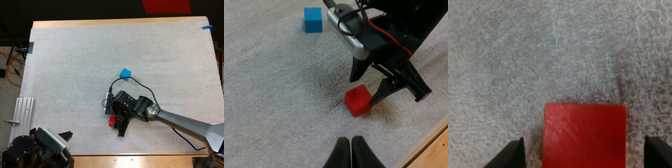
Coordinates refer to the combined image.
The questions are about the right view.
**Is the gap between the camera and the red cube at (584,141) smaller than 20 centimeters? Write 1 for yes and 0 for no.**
1

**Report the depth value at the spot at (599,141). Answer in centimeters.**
13.1 centimeters

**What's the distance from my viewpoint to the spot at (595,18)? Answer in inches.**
6.9 inches

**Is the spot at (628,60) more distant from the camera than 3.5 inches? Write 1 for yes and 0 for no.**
1

